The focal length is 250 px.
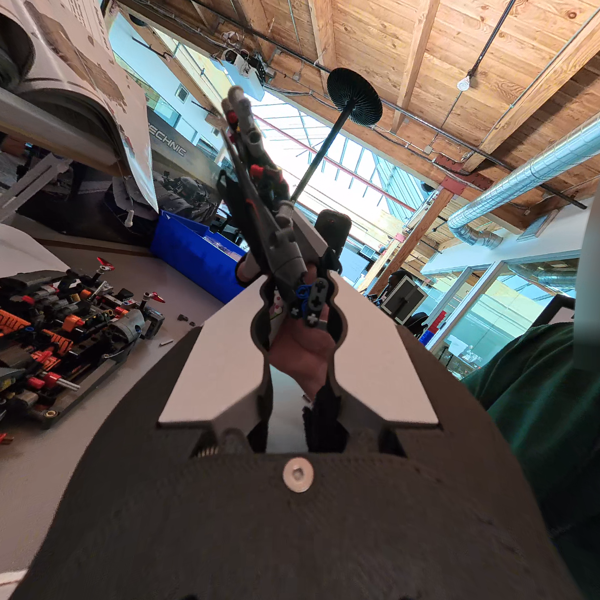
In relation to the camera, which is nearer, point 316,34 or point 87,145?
point 87,145

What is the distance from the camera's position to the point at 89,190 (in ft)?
1.425

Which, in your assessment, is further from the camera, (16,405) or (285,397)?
(285,397)

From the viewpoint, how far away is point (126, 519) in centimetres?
4.4

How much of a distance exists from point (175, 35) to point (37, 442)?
6.764m

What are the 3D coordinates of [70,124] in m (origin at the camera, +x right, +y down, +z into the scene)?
(-0.235, -0.180, 0.257)

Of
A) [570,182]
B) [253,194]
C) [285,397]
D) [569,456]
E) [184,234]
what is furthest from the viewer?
[570,182]

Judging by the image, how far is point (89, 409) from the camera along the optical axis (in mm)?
209

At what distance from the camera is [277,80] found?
14.116 feet

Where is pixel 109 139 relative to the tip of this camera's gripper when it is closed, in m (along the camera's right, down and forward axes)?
(-0.225, -0.173, 0.145)

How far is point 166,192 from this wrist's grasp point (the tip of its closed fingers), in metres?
0.571

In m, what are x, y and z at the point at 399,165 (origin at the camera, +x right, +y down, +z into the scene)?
(1.610, -2.164, 4.058)

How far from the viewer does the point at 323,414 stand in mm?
248

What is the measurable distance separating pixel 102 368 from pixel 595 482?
1.416 ft

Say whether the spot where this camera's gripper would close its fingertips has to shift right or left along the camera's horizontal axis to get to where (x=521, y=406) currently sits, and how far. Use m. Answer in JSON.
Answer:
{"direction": "right", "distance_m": 0.246}

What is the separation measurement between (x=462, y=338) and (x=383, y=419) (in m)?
4.801

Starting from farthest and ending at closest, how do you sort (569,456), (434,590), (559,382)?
(559,382), (569,456), (434,590)

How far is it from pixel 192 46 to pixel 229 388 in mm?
6592

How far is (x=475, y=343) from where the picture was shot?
399.0 cm

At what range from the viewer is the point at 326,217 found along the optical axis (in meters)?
0.320

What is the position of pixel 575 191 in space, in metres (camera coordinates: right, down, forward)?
(3.358, -1.327, 3.068)

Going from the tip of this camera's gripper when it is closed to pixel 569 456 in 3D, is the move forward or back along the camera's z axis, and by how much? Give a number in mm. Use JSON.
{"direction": "forward", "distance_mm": 70}

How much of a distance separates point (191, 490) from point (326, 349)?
17.7 centimetres

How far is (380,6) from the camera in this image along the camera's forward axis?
103.75 inches

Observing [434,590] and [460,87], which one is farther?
[460,87]

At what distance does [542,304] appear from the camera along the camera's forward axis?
379.3 cm

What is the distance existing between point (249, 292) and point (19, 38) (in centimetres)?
25.7
